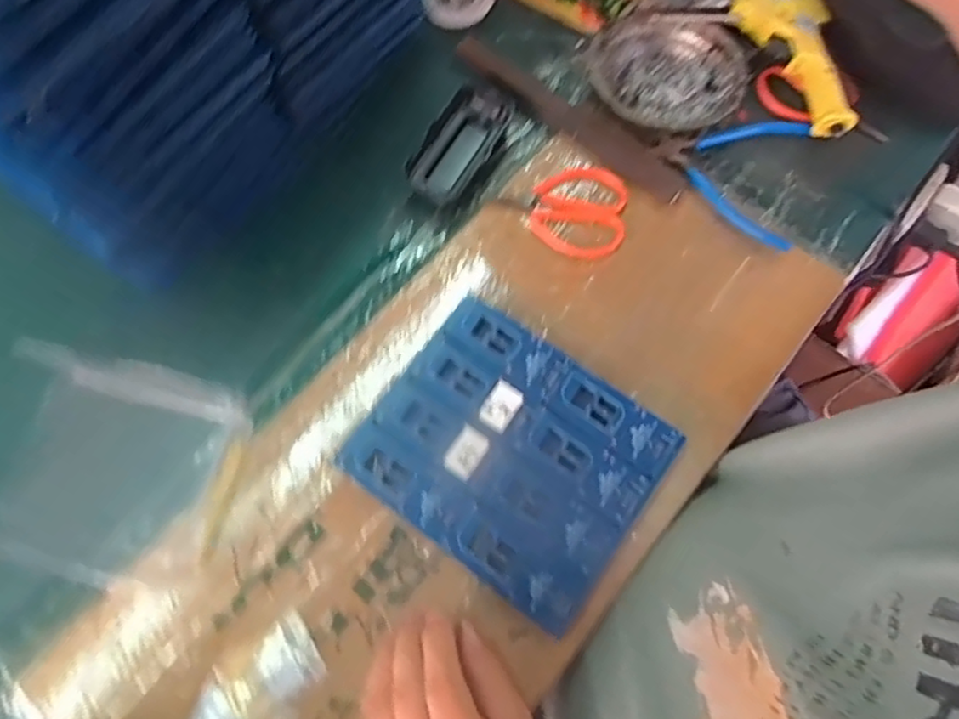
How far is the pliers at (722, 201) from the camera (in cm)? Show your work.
Edges: (666, 155), (791, 245)
Physical span parallel to the image plane ≈ 12.9 cm
Span in pixels = √((791 - 666)² + (245 - 155)²) = 154 px
Focal length ≈ 650 px
Depth = focal length × physical span / span in pixels = 650 × 12.9 / 154 = 54.4 cm
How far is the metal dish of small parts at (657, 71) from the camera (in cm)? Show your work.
Edges: (585, 68), (750, 68)
Physical span parallel to the image plane ≈ 14.0 cm
Span in pixels = 750 - 585 = 165 px
Depth = focal length × physical span / span in pixels = 650 × 14.0 / 165 = 55.2 cm
